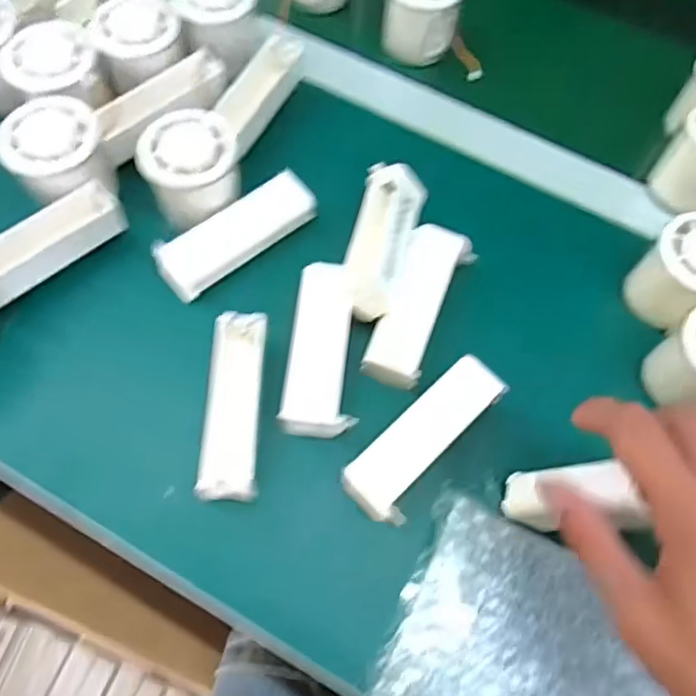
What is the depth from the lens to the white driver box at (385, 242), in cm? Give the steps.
Edge pixels: (403, 163), (360, 320)
Physical size across the view ≈ 10.2 cm
Size in pixels = √((403 - 360)² + (320 - 163)²) = 163 px
Focal length ≈ 610 px
Depth = focal length × physical size / size in pixels = 610 × 10.2 / 163 = 38.2 cm
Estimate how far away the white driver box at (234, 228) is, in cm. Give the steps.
Edge pixels: (163, 279), (303, 183)
Physical size across the view ≈ 10.9 cm
Size in pixels = √((303 - 163)² + (279 - 183)²) = 170 px
Depth = focal length × physical size / size in pixels = 610 × 10.9 / 170 = 39.1 cm
